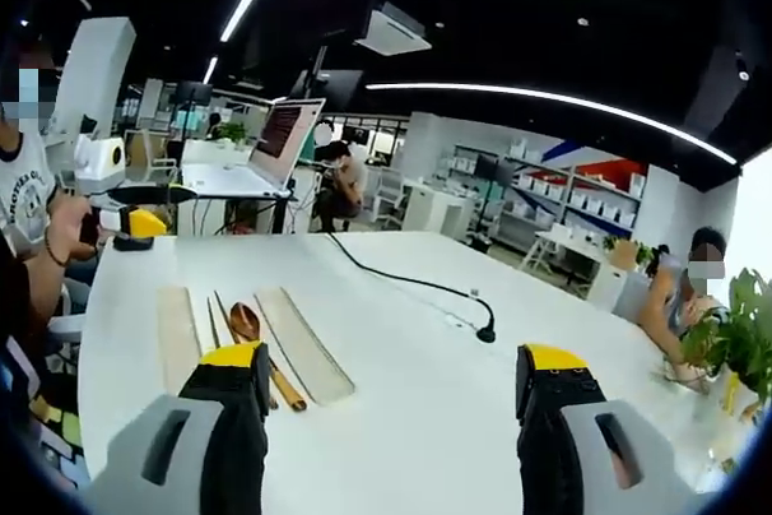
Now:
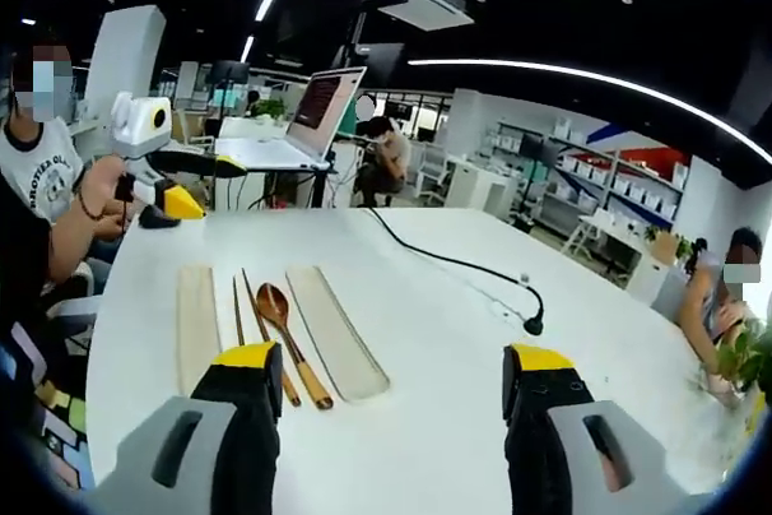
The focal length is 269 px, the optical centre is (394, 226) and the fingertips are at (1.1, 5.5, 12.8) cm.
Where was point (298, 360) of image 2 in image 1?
[272, 369]
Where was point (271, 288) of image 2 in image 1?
[243, 307]
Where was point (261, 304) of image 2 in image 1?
[235, 321]
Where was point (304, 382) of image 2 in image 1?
[279, 388]
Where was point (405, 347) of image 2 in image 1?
[367, 357]
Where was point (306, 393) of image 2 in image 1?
[281, 397]
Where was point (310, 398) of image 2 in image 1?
[285, 401]
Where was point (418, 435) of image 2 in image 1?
[385, 432]
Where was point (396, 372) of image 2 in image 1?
[361, 379]
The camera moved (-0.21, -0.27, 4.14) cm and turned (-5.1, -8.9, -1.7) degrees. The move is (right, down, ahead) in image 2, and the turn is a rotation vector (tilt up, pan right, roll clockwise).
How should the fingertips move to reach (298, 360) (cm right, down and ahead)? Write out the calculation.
Match in image 1: (272, 369)
Lens distortion: too large to triangulate
Depth ≈ 23.6 cm
Right of the camera ≈ -9.7 cm
Down from the camera ≈ 13.5 cm
From the fingertips = (right, down, depth) − fingertips = (-9.7, 13.5, 23.6) − (1.1, 5.5, 12.8) = (-10.8, 8.0, 10.8) cm
Would closing now pinch that exact spot? no
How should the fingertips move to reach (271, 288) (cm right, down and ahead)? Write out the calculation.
Match in image 1: (243, 307)
Lens distortion: too large to triangulate
Depth ≈ 31.2 cm
Right of the camera ≈ -15.7 cm
Down from the camera ≈ 7.9 cm
From the fingertips = (right, down, depth) − fingertips = (-15.7, 7.9, 31.2) − (1.1, 5.5, 12.8) = (-16.8, 2.4, 18.4) cm
Would closing now pinch that exact spot? no
